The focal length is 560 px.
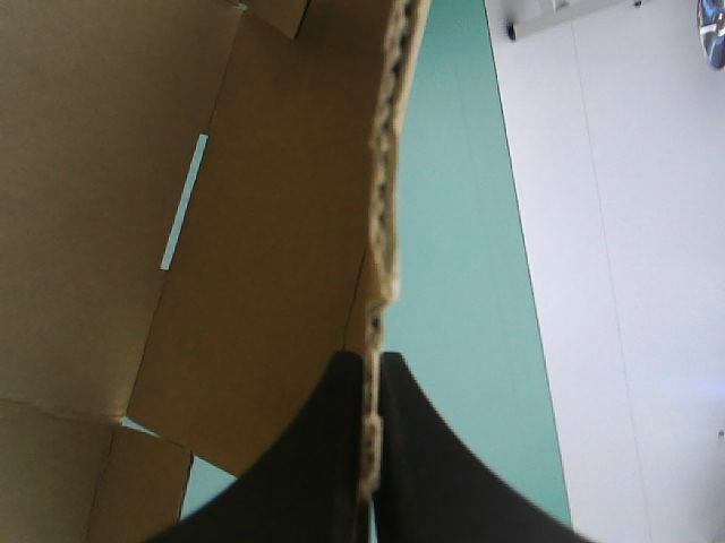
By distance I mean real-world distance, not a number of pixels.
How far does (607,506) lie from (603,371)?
16.3 centimetres

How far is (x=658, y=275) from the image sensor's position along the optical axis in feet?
2.50

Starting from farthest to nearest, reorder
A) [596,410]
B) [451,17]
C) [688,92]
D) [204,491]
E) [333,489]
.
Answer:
[688,92]
[596,410]
[451,17]
[204,491]
[333,489]

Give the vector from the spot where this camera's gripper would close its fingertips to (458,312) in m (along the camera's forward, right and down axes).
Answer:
(0.361, 0.083, 0.026)

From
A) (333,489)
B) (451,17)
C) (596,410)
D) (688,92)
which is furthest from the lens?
(688,92)

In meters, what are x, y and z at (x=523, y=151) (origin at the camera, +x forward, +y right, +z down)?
(0.551, 0.160, -0.093)

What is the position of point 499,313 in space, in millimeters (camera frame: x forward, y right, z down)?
(523, 129, 64)

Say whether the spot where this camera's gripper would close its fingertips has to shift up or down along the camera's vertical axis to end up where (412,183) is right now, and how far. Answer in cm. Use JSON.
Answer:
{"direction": "up", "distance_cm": 8.1}

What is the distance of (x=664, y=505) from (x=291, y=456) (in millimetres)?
893

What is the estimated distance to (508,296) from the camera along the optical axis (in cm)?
53.2

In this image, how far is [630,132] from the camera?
2.299 feet

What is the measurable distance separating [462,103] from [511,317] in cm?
20.6

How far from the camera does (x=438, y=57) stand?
1.519 feet

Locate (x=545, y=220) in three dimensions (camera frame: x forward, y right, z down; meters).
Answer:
(0.578, 0.190, -0.026)

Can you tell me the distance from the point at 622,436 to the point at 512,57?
0.48m

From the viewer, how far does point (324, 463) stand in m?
0.08

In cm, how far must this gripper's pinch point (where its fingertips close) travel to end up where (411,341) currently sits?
32.8

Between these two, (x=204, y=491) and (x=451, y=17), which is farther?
(x=451, y=17)

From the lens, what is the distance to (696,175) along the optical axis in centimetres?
84.1

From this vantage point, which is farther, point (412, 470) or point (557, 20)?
point (557, 20)

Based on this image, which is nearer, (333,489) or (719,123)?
(333,489)

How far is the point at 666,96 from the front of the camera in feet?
2.52

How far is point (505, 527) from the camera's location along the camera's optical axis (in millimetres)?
62

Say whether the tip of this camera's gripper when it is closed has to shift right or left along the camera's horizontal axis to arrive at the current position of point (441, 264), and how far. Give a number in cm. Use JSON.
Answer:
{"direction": "right", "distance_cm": 6.6}

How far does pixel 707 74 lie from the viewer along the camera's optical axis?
0.88m

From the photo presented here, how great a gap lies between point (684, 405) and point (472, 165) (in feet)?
1.93

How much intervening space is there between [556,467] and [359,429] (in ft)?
1.90
